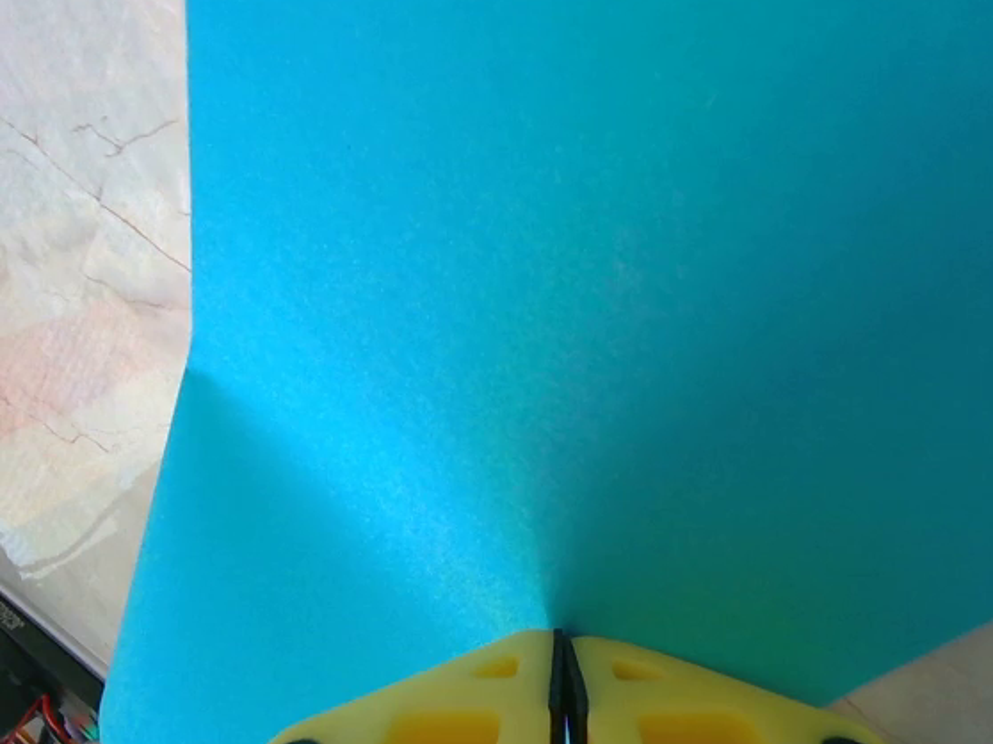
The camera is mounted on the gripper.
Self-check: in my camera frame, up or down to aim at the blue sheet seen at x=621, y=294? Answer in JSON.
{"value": "up"}
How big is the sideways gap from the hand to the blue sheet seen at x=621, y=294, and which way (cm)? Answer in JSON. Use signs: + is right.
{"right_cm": 0.4}
